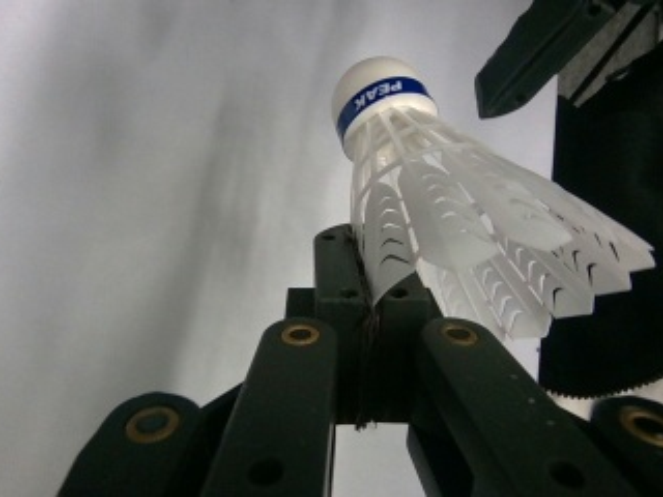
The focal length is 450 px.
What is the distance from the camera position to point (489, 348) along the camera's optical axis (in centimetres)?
7.2

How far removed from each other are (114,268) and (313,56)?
13.8cm

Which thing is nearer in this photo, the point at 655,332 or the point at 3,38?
the point at 3,38

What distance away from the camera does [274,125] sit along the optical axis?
8.36 inches

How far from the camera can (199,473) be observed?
0.185ft

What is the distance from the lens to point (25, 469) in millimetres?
162

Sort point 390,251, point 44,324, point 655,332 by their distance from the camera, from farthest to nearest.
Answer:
point 655,332
point 44,324
point 390,251

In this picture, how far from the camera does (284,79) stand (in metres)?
0.218

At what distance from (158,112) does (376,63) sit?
0.438 feet

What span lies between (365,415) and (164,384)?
12.4 centimetres

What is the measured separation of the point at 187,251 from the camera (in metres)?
0.191

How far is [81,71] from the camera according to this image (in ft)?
0.619

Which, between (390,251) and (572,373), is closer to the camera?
(390,251)

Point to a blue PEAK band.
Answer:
(382,98)

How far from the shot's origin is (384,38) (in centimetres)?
23.9

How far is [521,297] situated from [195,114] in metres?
0.161

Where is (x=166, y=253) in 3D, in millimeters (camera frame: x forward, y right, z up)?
(189, -70, -2)

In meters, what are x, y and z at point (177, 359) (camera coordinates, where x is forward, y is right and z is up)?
(0.184, -0.064, -0.046)
